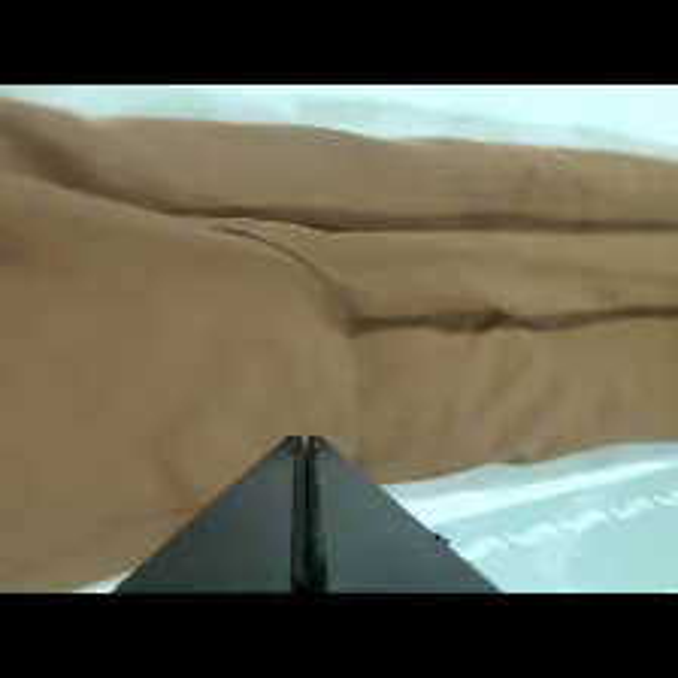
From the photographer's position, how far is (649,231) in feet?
1.315

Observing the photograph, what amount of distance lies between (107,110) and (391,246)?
0.440ft

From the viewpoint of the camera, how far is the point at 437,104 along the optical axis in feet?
1.134

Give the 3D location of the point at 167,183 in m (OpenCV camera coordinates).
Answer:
(-0.060, -0.068, 0.294)

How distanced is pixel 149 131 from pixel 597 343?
9.93 inches

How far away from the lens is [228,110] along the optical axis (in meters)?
0.306

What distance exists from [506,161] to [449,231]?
0.046 metres

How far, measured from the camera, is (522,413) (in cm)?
36.2

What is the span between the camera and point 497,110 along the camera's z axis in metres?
0.359

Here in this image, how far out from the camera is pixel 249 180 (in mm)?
308

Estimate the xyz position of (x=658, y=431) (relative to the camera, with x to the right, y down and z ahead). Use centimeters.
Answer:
(19.1, 4.5, 40.6)

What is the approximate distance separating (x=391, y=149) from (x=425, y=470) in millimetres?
151

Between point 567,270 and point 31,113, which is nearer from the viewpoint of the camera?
point 31,113

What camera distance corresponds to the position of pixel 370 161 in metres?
0.330

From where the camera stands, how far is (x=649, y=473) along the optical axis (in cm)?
40.8

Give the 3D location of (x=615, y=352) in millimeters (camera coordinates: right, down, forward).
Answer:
(161, 1, 391)

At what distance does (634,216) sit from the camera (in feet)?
1.291

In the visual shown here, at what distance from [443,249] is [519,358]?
0.070 meters

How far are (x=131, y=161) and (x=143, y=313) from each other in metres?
0.060
